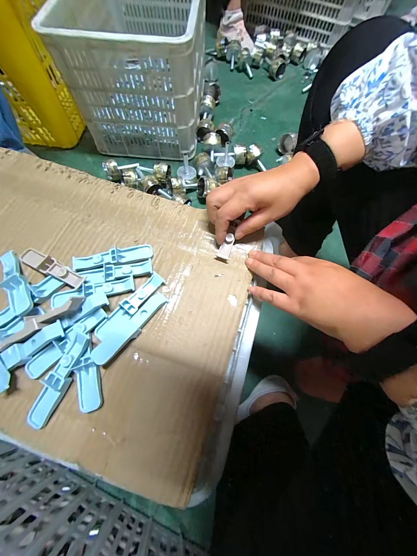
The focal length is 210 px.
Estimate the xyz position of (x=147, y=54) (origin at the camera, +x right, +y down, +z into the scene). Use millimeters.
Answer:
(-141, -519, 481)

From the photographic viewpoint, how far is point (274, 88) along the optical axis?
0.904 metres

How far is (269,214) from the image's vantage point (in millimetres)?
260

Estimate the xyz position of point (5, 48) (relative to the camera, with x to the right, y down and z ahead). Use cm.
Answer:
(-49.2, -55.6, 50.1)

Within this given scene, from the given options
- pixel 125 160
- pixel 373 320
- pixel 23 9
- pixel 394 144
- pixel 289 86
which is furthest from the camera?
pixel 289 86

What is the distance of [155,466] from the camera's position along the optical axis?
204mm

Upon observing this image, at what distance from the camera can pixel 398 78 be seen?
204 mm

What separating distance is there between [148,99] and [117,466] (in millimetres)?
781

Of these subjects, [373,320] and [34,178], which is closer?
[373,320]

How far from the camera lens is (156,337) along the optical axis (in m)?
0.245

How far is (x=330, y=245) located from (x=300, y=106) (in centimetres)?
69.0

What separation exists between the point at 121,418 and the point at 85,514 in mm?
283

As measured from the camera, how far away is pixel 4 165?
0.328 meters

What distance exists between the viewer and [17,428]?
21.5cm

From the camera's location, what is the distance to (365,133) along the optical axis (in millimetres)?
233

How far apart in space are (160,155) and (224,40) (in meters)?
0.711

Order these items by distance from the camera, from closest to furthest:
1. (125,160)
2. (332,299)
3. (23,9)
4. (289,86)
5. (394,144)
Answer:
1. (332,299)
2. (394,144)
3. (23,9)
4. (125,160)
5. (289,86)

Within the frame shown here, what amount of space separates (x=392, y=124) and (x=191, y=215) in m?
0.249

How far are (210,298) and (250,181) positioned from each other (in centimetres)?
15.1

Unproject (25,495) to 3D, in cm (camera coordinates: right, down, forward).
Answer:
(-27.9, 33.1, 31.6)

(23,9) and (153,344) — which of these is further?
(23,9)

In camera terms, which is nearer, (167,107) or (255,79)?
(167,107)

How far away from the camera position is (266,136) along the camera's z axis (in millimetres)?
816
